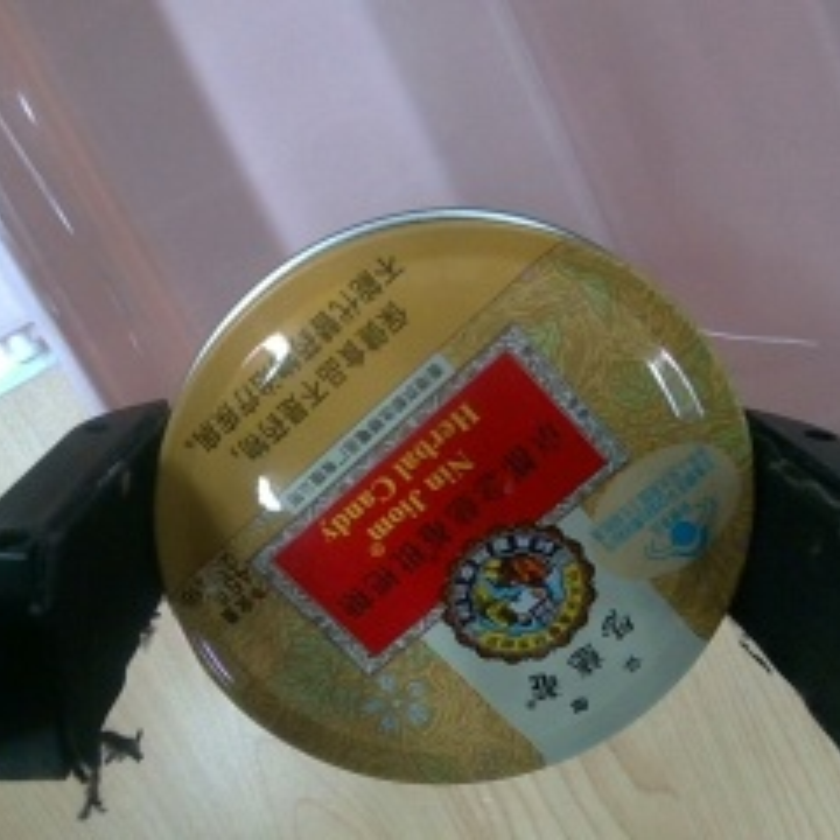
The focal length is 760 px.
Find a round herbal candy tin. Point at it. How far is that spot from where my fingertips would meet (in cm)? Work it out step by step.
Where the fingertips would meet: at (426, 463), depth ≈ 11.2 cm
Round herbal candy tin: at (453, 495), depth ≈ 8.1 cm
Forward = object depth − fingertip depth = 8.1 − 11.2 = -3.1 cm
Right of the fingertips ≈ 0.0 cm
Down from the fingertips ≈ 0.2 cm
Straight-line distance = √(forward² + right² + down²) = √((-3.1)² + 0.0² + 0.2²) = 3.1 cm
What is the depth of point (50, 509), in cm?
7.1
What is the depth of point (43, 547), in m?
0.066
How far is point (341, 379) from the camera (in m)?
0.079
